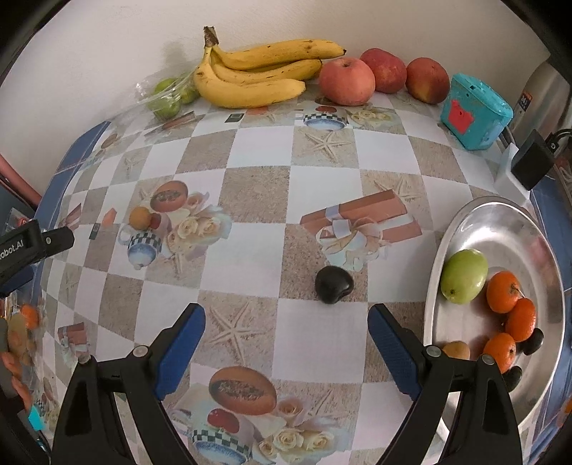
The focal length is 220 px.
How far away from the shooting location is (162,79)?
29.3 cm

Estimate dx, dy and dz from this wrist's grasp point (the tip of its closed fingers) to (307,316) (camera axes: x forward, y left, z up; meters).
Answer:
(0.025, -0.015, -0.015)

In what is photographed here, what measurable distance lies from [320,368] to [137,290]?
18.1cm

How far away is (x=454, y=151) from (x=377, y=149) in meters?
0.115

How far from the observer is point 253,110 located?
9.81 inches

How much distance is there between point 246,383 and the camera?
0.457ft

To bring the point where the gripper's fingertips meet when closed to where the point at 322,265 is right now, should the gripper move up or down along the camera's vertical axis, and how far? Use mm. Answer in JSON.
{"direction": "up", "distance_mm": 21}

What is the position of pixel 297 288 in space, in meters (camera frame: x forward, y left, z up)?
(0.163, -0.009, -0.032)

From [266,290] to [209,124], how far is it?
0.230 metres

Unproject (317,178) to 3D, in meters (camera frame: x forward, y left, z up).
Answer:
(0.195, -0.030, 0.062)

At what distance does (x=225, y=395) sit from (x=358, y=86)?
0.336 metres

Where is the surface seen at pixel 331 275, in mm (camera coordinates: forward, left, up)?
(143, -31, -20)

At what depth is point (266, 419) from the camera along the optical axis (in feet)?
0.415

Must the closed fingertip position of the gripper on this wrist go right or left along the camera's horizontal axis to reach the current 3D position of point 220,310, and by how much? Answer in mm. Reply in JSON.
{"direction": "left", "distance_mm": 52}

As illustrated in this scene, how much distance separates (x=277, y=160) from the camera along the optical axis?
8.20 inches

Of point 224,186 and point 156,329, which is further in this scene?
point 224,186

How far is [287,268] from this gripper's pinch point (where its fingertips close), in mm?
44

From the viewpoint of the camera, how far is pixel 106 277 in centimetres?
18.7

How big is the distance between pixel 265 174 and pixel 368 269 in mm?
128

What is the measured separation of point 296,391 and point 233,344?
0.059 meters

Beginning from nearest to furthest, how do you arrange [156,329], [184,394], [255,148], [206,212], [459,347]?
1. [459,347]
2. [184,394]
3. [156,329]
4. [206,212]
5. [255,148]

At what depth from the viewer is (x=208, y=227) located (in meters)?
0.191

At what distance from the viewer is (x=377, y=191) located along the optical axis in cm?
18.4

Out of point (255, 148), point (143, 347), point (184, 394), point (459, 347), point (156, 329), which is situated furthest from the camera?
point (255, 148)

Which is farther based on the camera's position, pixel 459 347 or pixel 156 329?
pixel 156 329

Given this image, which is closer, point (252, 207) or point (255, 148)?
point (252, 207)

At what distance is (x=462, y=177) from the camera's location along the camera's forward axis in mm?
180
